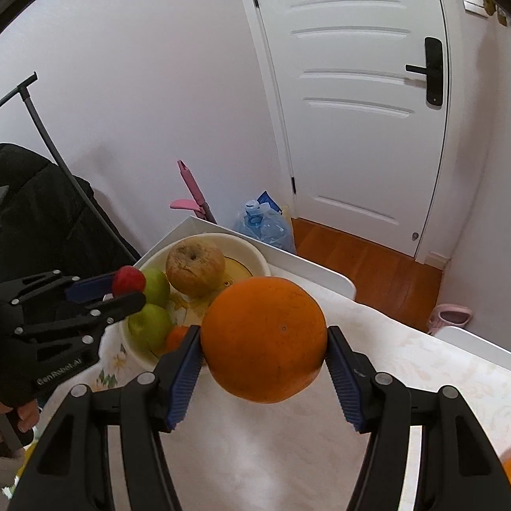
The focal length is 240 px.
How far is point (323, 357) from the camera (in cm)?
10.5
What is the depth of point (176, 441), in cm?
19.1
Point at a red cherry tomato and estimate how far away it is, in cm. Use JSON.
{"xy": [129, 280], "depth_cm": 17.8}
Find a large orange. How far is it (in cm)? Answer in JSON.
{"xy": [262, 331], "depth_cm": 9.7}
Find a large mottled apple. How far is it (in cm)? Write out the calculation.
Pixel: (194, 264)
Edge pixels: (167, 258), (223, 276)
Span in the image = sqrt((223 - 167)^2 + (276 - 258)^2) = 59 px
True span: about 6.8 cm
Distance = focal length * true span / span in the image = 240 * 6.8 / 59 = 27.7 cm
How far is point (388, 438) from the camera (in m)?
0.049
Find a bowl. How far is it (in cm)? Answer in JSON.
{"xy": [186, 312], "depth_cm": 29.0}
